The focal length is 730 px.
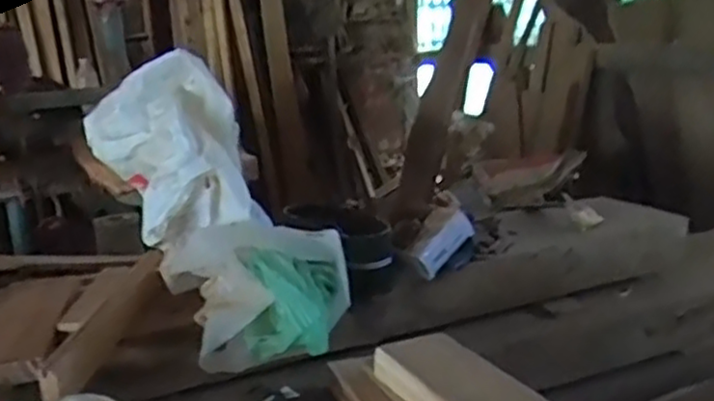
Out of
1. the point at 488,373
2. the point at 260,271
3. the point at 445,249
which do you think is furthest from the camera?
the point at 445,249

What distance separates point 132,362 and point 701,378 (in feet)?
3.664

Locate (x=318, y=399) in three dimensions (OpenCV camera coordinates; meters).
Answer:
(-0.048, 0.253, 0.932)

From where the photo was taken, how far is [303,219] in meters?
1.279

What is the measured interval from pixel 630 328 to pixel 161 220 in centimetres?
88.1

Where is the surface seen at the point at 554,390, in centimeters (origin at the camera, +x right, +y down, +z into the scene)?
(37.8, 36.6, 140.6)

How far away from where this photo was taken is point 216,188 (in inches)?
40.81

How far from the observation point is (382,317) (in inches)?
48.40

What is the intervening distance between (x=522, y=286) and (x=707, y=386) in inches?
17.19

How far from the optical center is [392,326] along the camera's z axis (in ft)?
4.071

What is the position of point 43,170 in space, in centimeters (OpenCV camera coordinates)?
(-101.9, -9.9, 238.6)

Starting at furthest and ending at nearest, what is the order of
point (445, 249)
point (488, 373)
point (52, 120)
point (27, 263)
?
1. point (52, 120)
2. point (27, 263)
3. point (445, 249)
4. point (488, 373)

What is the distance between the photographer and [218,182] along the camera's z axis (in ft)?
3.392

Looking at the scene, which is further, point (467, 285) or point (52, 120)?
point (52, 120)

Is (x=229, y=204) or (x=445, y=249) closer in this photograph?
(x=229, y=204)

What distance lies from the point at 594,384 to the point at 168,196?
0.930 m

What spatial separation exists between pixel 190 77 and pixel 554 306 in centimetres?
75.5

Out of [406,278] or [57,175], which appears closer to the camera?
[406,278]

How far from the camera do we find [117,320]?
3.463 feet

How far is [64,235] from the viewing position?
253.1cm

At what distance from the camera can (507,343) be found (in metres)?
1.360

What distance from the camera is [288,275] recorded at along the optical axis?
0.928 m

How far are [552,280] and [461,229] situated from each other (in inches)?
11.99
